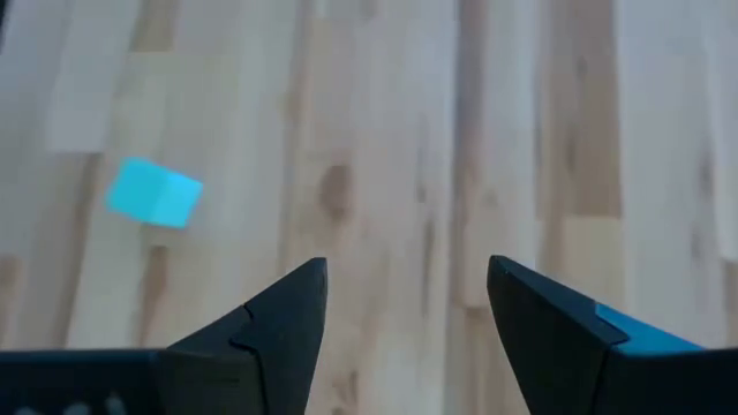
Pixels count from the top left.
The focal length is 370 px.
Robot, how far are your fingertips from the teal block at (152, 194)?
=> 6.0 inches.
